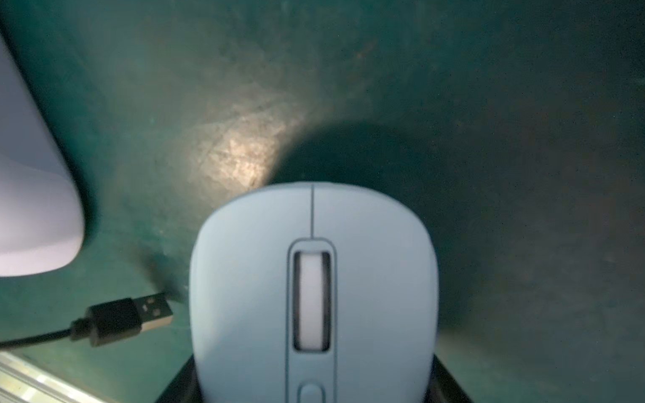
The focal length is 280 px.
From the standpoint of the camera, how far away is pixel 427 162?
80mm

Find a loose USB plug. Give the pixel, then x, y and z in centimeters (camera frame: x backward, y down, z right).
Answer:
[147,309], at (-10.0, 3.6, -6.4)

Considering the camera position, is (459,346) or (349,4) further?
(459,346)

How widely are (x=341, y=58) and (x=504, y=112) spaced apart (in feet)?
0.139

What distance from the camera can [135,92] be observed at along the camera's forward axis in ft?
0.272

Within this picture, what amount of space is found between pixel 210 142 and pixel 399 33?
60 millimetres

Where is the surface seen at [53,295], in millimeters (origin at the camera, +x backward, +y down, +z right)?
(-129, 42, -128)

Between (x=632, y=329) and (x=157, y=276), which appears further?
(x=157, y=276)

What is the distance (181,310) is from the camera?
0.118 m

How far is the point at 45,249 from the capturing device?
0.311 ft

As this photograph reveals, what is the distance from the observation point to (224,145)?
0.086 metres

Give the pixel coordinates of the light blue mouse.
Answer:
[312,301]

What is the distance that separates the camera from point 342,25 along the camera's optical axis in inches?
2.73

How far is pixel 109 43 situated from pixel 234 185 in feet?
0.174

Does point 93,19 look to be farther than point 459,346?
No

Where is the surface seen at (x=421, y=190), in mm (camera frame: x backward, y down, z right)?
(-83, -3, 28)

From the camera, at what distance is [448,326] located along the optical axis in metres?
0.101

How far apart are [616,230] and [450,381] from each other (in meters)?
0.058

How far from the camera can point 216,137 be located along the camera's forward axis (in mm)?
85
